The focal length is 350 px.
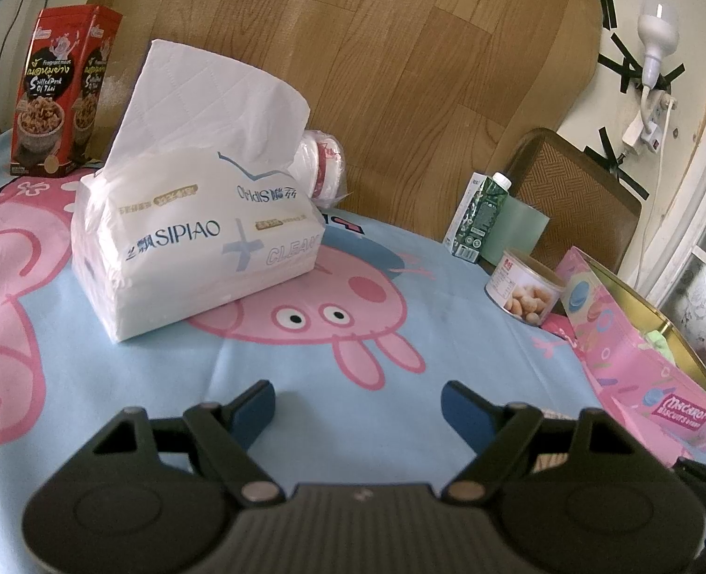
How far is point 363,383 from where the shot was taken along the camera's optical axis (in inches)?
7.36

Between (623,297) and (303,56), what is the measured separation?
2.166 ft

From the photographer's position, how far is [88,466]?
0.05 m

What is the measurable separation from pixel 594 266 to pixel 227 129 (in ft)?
1.93

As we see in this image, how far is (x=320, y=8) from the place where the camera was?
0.34 meters

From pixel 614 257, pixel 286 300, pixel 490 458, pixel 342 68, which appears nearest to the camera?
pixel 490 458

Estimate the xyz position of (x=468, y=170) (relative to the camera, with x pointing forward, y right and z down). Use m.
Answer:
(0.486, 0.173, -0.177)

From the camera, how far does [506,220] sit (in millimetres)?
451

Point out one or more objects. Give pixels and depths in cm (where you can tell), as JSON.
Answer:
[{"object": "tissue pack", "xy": [195, 238], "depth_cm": 15.5}, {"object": "red snack box", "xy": [60, 92]}, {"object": "wood-grain panel", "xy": [400, 78], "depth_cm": 40.2}]

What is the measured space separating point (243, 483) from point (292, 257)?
0.583 feet

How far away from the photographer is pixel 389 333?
23.8 centimetres

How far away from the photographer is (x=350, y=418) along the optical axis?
163mm

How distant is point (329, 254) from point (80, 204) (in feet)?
0.69

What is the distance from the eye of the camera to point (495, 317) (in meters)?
0.33

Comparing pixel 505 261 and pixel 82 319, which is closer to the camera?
pixel 82 319

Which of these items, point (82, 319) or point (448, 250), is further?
point (448, 250)

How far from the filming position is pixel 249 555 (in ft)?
0.13

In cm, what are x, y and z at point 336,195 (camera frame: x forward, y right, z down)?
(37.5, -1.8, -10.1)
